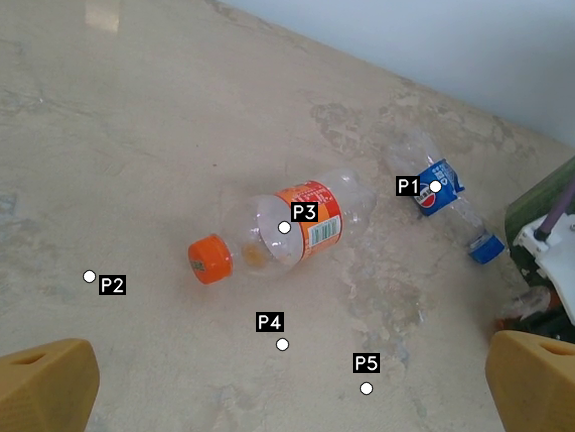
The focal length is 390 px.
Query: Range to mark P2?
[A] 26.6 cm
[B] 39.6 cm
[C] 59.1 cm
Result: A
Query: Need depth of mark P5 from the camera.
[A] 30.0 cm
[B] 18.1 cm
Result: A
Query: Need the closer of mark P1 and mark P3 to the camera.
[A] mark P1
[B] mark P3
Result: B
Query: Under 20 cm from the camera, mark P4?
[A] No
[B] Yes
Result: A
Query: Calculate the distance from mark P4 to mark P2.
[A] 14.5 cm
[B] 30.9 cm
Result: A
